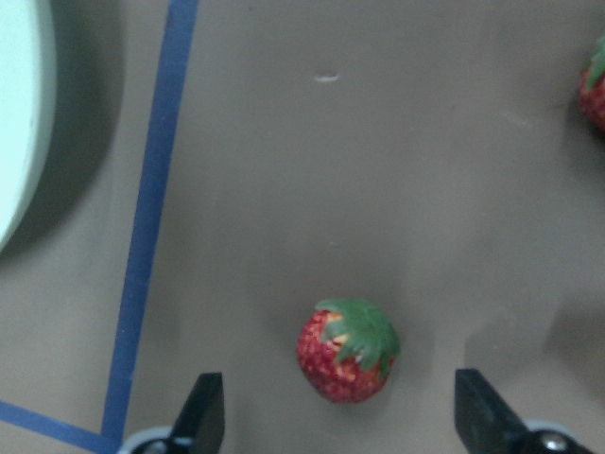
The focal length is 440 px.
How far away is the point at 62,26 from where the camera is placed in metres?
0.15

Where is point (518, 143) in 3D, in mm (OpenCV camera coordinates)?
(65, -26, 133)

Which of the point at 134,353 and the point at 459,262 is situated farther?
the point at 134,353

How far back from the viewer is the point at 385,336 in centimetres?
13.3

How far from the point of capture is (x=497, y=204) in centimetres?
13.7

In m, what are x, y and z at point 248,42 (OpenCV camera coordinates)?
(-0.018, -0.059, 0.139)

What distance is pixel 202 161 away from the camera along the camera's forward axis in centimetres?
14.8

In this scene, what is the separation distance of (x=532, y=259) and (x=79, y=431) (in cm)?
18.0

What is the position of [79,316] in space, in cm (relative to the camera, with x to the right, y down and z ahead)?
(-8.4, 3.3, 16.5)

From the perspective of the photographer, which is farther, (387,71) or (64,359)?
(64,359)

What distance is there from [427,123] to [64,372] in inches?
6.39

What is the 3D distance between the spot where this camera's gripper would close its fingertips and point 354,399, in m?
0.03

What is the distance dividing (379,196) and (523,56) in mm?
58

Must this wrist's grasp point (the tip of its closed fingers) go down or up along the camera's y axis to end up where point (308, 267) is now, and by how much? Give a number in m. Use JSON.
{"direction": "up", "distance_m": 0.045}

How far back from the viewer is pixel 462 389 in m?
0.14

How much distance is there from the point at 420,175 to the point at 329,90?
3.9 cm

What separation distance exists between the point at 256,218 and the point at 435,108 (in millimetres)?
67

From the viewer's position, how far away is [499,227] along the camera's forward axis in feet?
0.45

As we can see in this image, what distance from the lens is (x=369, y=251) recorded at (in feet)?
0.48

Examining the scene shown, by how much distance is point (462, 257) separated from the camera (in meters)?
0.14

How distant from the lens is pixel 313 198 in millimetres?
145

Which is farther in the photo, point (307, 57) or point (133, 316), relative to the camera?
point (133, 316)

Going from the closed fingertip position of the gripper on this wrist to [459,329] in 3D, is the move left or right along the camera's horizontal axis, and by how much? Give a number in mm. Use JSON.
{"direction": "right", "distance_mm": 40}

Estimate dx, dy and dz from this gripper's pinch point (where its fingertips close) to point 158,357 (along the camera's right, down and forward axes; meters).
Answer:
(-0.066, -0.010, 0.003)

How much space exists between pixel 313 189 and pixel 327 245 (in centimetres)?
1.9
